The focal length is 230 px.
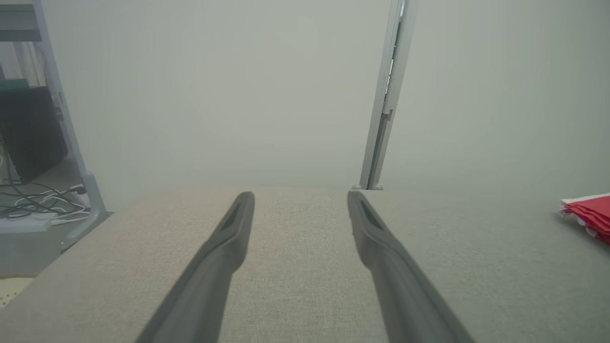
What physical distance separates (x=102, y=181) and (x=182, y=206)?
65.8cm

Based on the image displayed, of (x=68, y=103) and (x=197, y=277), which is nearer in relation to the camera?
(x=197, y=277)

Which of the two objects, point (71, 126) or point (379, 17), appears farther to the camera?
point (71, 126)

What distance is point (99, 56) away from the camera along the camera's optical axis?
63.7 cm

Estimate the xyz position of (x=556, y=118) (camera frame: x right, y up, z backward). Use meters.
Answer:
(0.830, 0.208, -0.730)

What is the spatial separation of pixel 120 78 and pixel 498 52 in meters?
1.113

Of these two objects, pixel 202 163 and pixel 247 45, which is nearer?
pixel 247 45

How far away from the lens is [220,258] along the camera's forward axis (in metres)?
0.071

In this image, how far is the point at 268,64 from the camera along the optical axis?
0.666m

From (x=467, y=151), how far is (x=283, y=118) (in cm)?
62.8

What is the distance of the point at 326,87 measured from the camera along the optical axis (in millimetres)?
696

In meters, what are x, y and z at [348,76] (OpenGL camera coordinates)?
(0.126, 0.311, -0.686)

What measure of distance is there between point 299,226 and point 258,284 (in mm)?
118

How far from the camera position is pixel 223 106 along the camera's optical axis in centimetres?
70.9

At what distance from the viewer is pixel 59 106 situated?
2.243ft

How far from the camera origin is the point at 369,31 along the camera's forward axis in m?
0.641

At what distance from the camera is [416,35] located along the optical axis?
0.648 metres

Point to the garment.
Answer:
[591,215]
